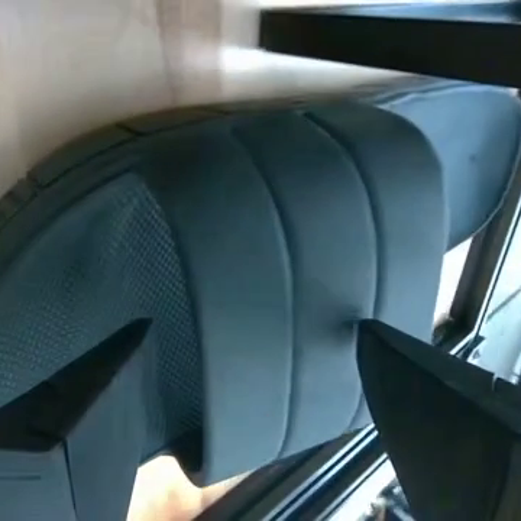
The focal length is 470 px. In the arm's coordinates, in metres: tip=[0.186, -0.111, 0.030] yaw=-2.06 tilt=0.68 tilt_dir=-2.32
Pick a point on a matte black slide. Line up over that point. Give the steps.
Matte black slide: pixel (252, 223)
Where the gripper would land: (268, 338)
Error right in the picture: about 0.001 m
Error up in the picture: about 0.026 m
Picture right, in the arm's axes = (cos(yaw), sin(yaw)) = (cos(-2.06), sin(-2.06)) = (-0.470, -0.883)
Picture up, in the arm's axes = (-sin(yaw), cos(yaw)) = (0.883, -0.470)
Move = error right * picture right + error up * picture up = 0.001 * (-0.470, -0.883) + 0.026 * (0.883, -0.470) = (0.022, -0.013) m
New position = tip + move = (0.186, -0.111) + (0.022, -0.013) = (0.208, -0.124) m
Length of the move = sqrt(0.022^2 + (-0.013)^2) = 0.026 m
Lined up before the move (within 0.02 m)? 0.026 >= 0.02, so no
